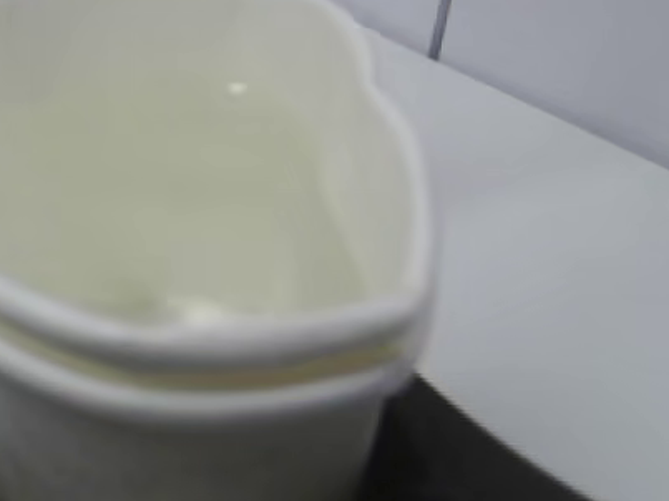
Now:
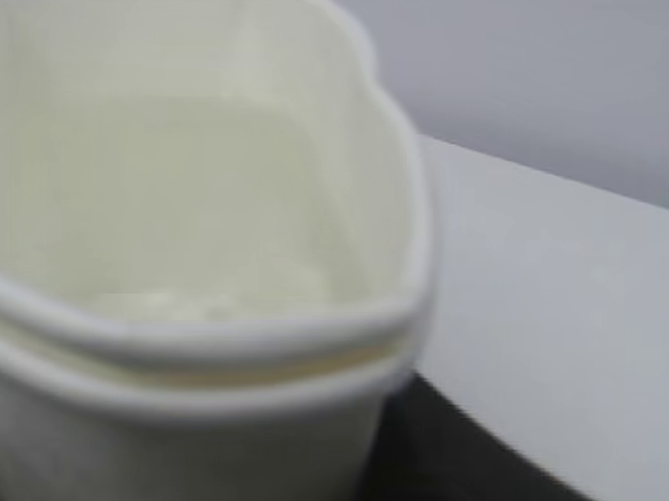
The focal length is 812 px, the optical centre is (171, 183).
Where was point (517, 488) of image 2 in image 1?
on the gripper
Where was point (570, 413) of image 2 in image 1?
out of view
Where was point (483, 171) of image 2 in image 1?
out of view
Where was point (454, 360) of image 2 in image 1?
out of view
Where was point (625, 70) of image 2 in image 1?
out of view
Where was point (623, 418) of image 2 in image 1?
out of view
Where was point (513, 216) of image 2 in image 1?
out of view
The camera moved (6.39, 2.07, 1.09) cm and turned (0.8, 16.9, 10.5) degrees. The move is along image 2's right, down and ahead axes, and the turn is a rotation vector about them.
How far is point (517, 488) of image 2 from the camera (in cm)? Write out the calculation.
Same point in image 1: it moves with the camera, so can't triangulate
Depth by eye: about 7.3 cm
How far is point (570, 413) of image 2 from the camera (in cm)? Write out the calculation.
Same point in image 1: out of view, so can't triangulate
Depth by eye: about 20.1 cm
